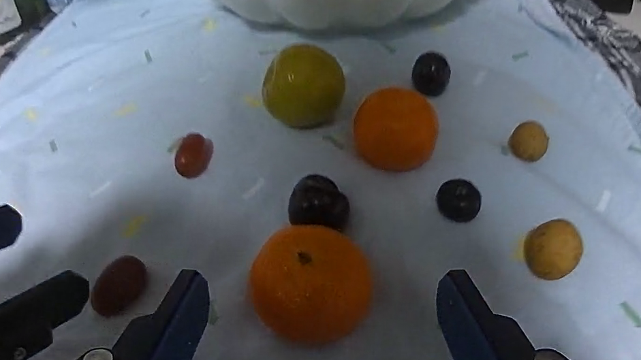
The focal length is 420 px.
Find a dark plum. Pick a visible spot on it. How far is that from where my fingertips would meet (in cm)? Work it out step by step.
Where the fingertips would meet: pixel (326, 277), depth ~ 12.9 cm
Dark plum: pixel (318, 199), depth ~ 18.3 cm
Forward = object depth - fingertip depth = 18.3 - 12.9 = 5.4 cm
Right of the fingertips ~ -0.3 cm
Down from the fingertips ~ -2.0 cm
Distance = sqrt(forward**2 + right**2 + down**2) = sqrt(5.4**2 + (-0.3)**2 + (-2.0)**2) = 5.8 cm
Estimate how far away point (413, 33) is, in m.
0.32
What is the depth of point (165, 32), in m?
0.35
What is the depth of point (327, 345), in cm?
15.3
